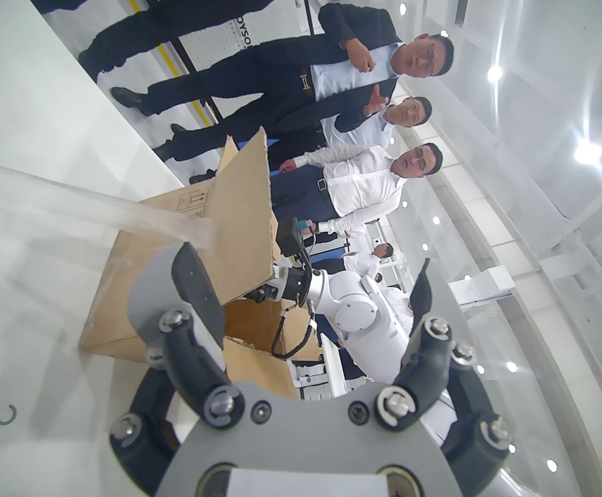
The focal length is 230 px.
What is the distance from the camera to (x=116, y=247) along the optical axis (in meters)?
0.341

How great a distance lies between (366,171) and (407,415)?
4.620 ft

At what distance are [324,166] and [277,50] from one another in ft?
1.962

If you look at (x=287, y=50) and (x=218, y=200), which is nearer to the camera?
(x=218, y=200)

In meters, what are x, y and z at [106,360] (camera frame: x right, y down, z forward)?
(-0.254, 0.147, 0.293)

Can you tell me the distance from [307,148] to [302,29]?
110.2cm

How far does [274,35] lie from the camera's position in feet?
5.751

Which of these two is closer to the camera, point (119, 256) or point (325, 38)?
point (119, 256)

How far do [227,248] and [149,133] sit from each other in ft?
5.384

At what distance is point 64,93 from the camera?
313 millimetres

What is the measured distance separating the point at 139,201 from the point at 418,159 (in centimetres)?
132.0

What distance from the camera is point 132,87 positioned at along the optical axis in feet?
4.449

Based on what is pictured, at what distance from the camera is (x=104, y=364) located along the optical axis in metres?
0.290

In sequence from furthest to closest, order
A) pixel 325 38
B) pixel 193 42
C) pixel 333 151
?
pixel 193 42 → pixel 333 151 → pixel 325 38

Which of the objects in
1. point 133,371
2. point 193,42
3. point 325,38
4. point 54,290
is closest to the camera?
point 54,290

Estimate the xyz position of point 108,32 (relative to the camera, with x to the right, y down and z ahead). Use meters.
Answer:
(-0.878, -0.980, 0.970)

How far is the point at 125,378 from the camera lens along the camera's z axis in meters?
0.311

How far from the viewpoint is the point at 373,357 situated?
0.418 m

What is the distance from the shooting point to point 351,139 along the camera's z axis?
4.428ft

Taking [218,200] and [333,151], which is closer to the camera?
[218,200]

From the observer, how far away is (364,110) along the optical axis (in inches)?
46.98

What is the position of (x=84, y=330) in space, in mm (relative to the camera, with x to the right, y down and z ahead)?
(-267, 101, 277)

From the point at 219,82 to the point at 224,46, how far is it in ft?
3.048
